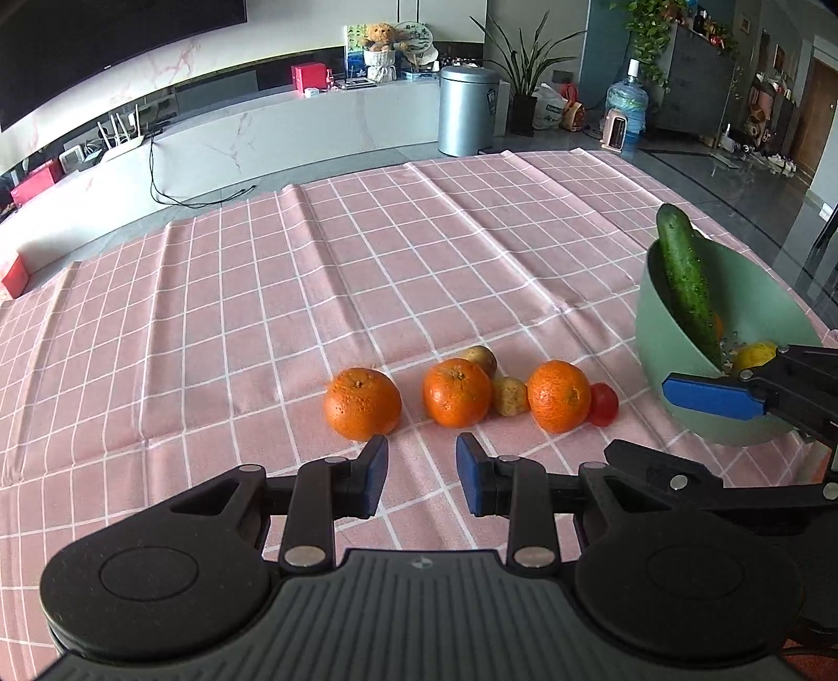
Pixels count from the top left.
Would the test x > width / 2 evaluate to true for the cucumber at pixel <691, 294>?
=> yes
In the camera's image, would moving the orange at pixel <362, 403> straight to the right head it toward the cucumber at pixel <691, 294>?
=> yes
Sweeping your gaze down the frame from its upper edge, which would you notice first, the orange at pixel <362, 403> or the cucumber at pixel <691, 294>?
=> the cucumber
